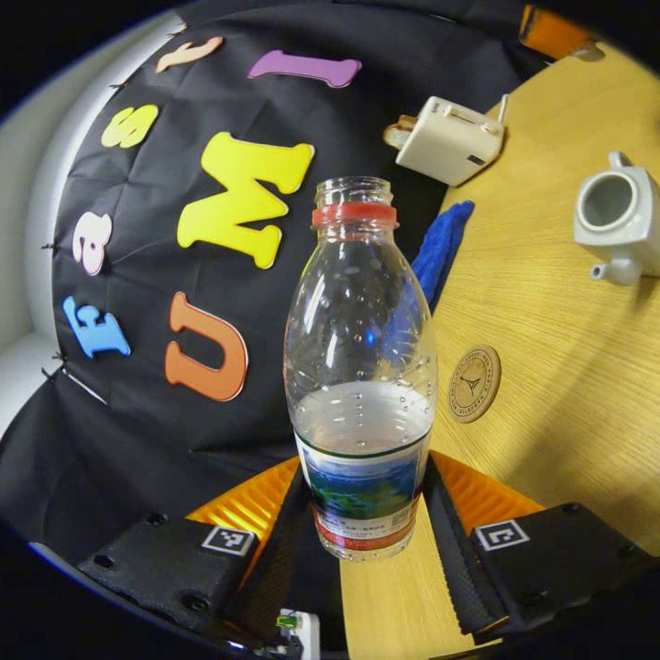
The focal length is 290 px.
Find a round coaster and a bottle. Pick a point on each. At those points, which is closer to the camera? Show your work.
Round coaster: at (477, 369), depth ≈ 33.0 cm
Bottle: at (358, 333), depth ≈ 8.8 cm
Comparison: 8.8 < 33.0
Closer: bottle
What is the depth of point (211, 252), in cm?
58.7
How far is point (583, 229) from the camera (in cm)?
13.9
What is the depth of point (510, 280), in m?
0.32
